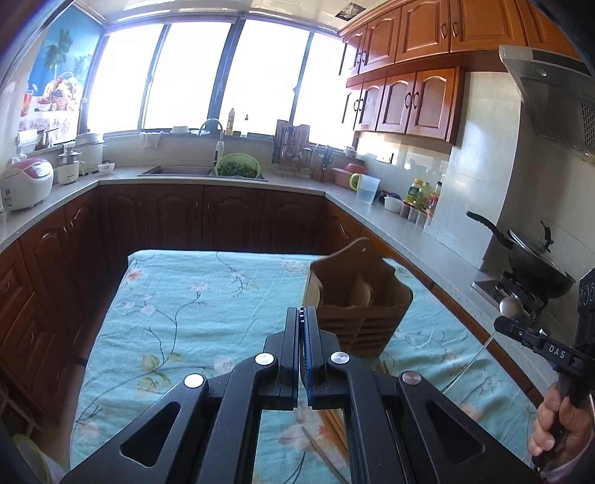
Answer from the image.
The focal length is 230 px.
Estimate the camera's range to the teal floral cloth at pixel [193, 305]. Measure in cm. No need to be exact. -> The camera is 38 cm from the teal floral cloth at pixel [193, 305].
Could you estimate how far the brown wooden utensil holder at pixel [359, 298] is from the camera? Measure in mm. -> Close to 308 mm.
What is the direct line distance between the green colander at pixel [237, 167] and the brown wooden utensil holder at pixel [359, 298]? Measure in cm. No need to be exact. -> My estimate is 135 cm.
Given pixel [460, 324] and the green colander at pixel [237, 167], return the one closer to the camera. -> The nearer one is pixel [460, 324].
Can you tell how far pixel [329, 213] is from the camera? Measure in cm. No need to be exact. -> 129 cm, roughly.
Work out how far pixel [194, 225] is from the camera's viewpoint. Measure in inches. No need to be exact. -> Depth: 48 in.
